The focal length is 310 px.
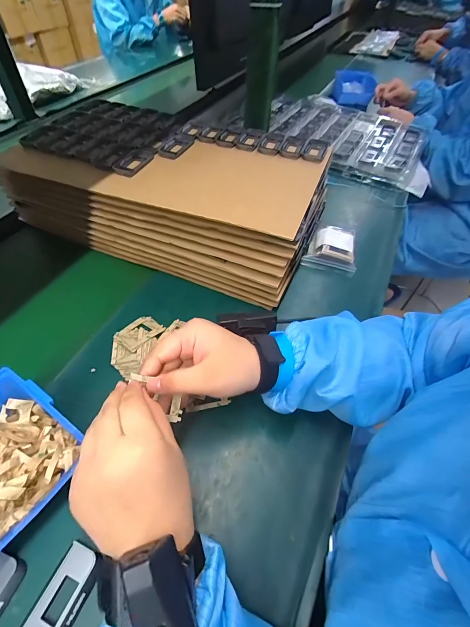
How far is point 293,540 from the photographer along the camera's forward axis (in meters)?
0.303

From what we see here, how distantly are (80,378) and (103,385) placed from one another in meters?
0.031

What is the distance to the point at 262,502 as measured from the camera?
12.76 inches

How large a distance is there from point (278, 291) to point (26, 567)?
15.61 inches

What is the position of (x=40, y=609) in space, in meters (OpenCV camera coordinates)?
(-0.162, 0.247, 0.262)

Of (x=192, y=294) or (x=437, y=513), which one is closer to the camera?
(x=437, y=513)

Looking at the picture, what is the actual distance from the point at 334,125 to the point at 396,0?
76.21 inches

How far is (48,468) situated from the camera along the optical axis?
0.311m

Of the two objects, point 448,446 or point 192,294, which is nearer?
point 448,446

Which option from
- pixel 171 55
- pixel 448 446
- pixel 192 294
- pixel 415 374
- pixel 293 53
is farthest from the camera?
pixel 171 55

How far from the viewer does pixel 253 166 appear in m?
0.557

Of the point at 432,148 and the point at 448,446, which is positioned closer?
the point at 448,446

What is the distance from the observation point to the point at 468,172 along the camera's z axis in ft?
2.560

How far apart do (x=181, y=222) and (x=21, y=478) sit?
1.141ft

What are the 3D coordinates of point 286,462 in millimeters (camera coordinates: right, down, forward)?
(57, 167, 350)

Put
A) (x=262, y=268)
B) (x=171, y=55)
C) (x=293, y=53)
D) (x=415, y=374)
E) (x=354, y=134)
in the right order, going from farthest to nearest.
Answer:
1. (x=171, y=55)
2. (x=293, y=53)
3. (x=354, y=134)
4. (x=262, y=268)
5. (x=415, y=374)

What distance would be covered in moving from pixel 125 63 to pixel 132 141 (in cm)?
141.9

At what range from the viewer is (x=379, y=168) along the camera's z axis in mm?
708

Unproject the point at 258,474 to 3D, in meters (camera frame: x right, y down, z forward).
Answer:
(0.026, 0.175, 0.341)

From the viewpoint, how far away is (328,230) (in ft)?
1.871

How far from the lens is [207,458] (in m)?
0.348

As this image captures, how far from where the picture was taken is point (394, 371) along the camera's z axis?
0.351 metres

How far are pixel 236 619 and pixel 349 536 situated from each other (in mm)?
117
